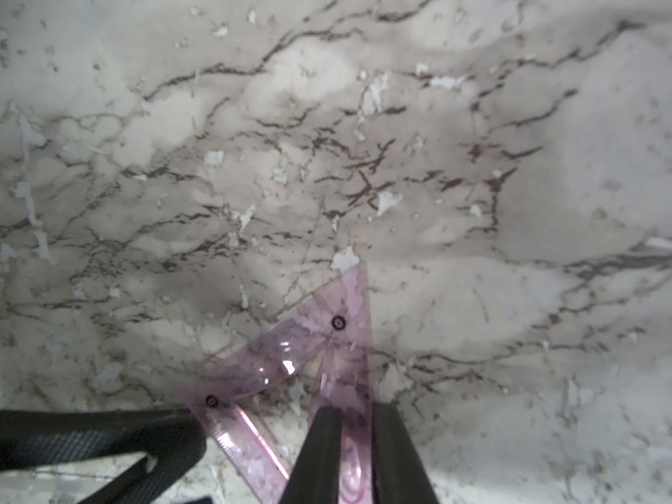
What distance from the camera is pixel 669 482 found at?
0.09 meters

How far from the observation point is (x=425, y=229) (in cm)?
8.6

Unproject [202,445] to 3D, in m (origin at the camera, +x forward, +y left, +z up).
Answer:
(0.109, 0.042, -0.056)

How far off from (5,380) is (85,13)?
0.12 meters

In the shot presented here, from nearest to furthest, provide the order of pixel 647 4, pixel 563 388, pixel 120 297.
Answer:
pixel 647 4 → pixel 563 388 → pixel 120 297

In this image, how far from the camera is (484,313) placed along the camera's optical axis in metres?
0.09

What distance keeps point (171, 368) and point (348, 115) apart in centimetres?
9.3

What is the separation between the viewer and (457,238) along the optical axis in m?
0.08

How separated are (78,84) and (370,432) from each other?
0.13m

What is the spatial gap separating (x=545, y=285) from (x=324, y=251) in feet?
0.19

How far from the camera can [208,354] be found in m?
0.11

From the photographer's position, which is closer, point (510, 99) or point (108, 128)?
point (510, 99)

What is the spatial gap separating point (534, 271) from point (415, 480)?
0.172ft

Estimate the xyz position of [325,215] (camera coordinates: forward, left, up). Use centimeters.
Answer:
(9.1, 0.3, 0.9)

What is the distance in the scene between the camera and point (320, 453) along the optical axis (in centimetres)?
7.5

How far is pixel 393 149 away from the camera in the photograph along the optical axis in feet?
0.27

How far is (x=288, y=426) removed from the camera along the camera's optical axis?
107 millimetres

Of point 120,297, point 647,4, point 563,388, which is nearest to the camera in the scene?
point 647,4

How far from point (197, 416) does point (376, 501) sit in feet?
0.20

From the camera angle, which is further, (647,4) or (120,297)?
(120,297)

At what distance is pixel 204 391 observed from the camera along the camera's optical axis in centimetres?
11.2

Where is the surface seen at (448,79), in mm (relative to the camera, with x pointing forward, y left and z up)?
(77, -27, 38)
